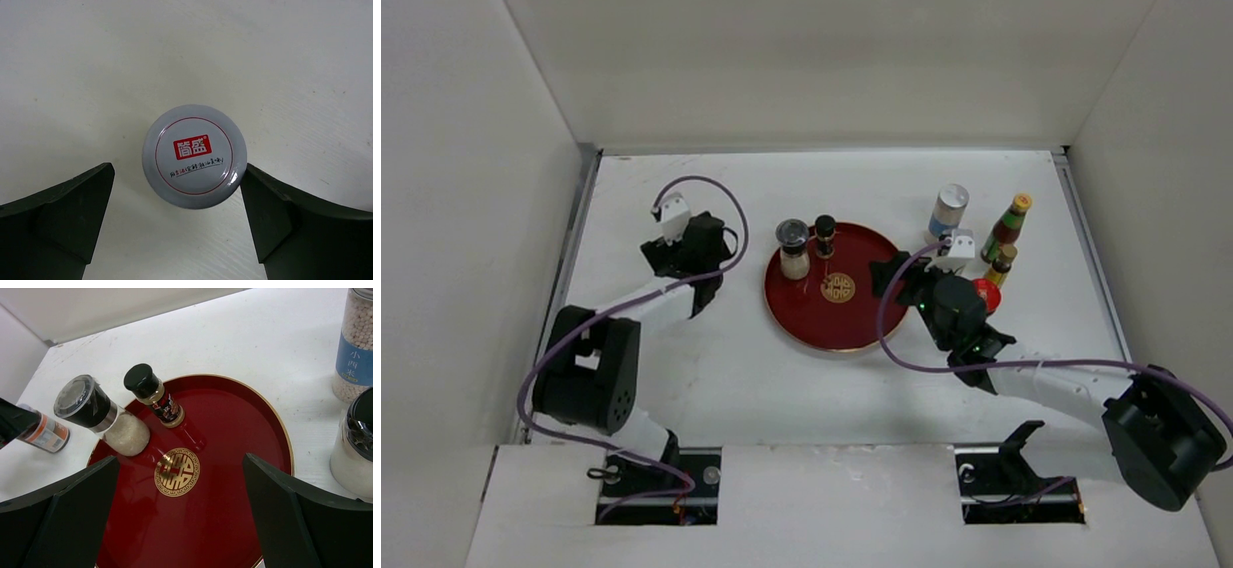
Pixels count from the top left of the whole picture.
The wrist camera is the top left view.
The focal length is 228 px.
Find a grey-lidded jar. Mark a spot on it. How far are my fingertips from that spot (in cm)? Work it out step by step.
Where the fingertips would meet: at (175, 168), depth ≈ 14.9 cm
Grey-lidded jar: at (194, 155), depth ≈ 13.1 cm
Forward = object depth − fingertip depth = 13.1 − 14.9 = -1.8 cm
Right of the fingertips ≈ 1.2 cm
Down from the fingertips ≈ -1.0 cm
Total distance = √(forward² + right² + down²) = √((-1.8)² + 1.2² + (-1.0)²) = 2.4 cm
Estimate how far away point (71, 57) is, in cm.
23.9
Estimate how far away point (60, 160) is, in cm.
22.0
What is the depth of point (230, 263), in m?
0.21
